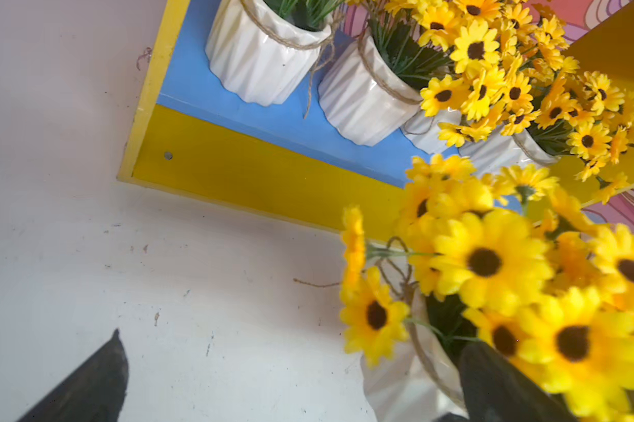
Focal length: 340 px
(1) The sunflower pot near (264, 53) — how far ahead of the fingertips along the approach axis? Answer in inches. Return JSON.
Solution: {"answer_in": 8.1}
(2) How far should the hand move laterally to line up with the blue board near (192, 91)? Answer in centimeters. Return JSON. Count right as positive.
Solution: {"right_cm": -8.0}
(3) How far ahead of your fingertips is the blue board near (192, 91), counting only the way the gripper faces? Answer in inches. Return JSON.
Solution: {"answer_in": 8.3}
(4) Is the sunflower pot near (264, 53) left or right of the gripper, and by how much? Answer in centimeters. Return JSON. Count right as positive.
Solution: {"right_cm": -2.0}
